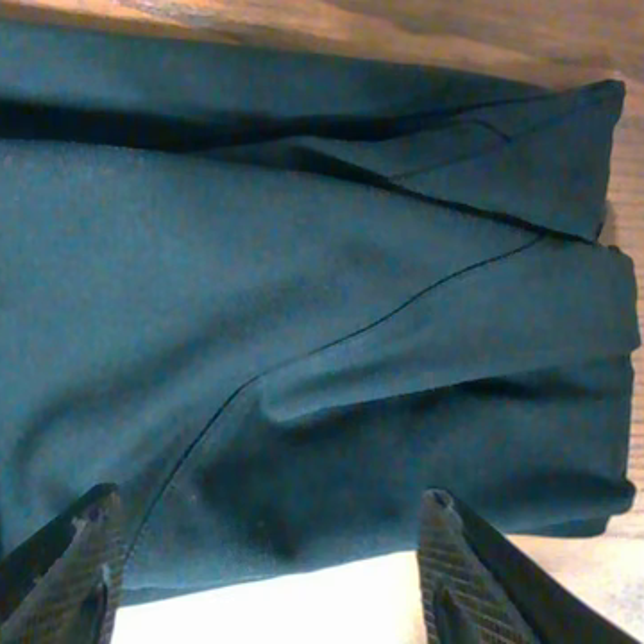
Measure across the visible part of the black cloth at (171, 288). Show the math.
Physical span ≈ 16.4 cm
Edges: (171, 42), (171, 594)
Span in the image = 594 - 42 = 552 px
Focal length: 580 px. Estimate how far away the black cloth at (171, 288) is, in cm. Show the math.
Depth = focal length · physical span / span in the image = 580 · 16.4 / 552 = 17.2 cm
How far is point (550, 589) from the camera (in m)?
0.06
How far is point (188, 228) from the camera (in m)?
0.16
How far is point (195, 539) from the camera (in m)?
0.17
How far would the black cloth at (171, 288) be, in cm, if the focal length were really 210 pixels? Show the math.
Depth = focal length · physical span / span in the image = 210 · 16.4 / 552 = 6.2 cm
